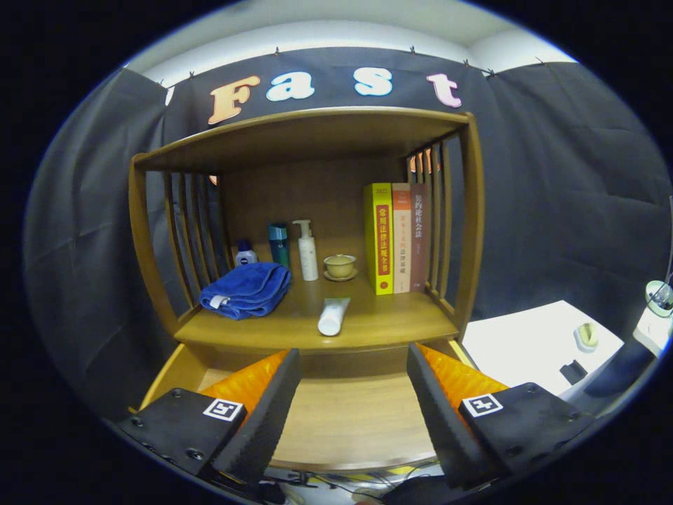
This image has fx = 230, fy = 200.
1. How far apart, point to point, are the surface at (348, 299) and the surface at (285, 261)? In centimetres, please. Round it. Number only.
23
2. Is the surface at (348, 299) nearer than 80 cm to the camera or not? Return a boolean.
true
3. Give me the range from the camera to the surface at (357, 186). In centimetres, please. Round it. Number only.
60
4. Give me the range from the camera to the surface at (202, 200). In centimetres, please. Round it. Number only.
52
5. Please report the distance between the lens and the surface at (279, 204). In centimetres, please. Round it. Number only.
62
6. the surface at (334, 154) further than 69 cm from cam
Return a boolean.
false
